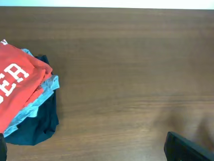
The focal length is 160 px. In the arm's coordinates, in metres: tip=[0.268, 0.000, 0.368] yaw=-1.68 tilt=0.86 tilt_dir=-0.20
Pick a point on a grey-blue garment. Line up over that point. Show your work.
Grey-blue garment: at (45, 91)
Going straight down, the gripper lands at: (69, 150)
Offset right in the picture ≈ -0.073 m
Offset up in the picture ≈ 0.144 m
Picture right, in the arm's axes = (cos(yaw), sin(yaw)) = (cos(-1.68), sin(-1.68)) = (-0.109, -0.994)
Picture up, in the arm's axes = (-sin(yaw), cos(yaw)) = (0.994, -0.109)
Move = offset right · picture right + offset up · picture up = -0.073 · (-0.109, -0.994) + 0.144 · (0.994, -0.109) = (0.151, 0.057) m
New position = tip + move = (0.268, 0.000) + (0.151, 0.057) = (0.419, 0.057) m
Distance to move = √(0.151² + 0.057²) = 0.161 m
Lined up already (within 0.02 m)? 0.161 ≥ 0.02, so no
